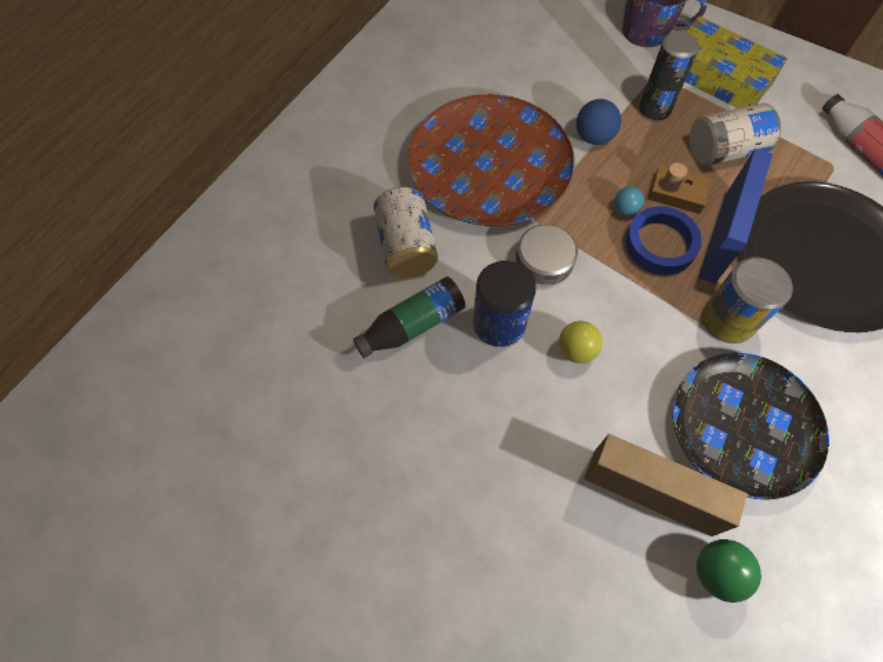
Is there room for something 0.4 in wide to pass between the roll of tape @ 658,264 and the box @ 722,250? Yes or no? yes
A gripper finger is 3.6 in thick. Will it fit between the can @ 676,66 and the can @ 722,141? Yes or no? no
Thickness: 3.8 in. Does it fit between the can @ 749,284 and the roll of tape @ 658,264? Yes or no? no
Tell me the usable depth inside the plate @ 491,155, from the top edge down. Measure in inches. 0.9
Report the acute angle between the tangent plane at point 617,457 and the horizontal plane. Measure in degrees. 0
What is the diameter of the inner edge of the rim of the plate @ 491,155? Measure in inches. 9.9
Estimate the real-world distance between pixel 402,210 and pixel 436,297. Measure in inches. 5.3
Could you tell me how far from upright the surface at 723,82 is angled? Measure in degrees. 1
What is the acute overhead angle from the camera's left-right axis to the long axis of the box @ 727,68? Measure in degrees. 38
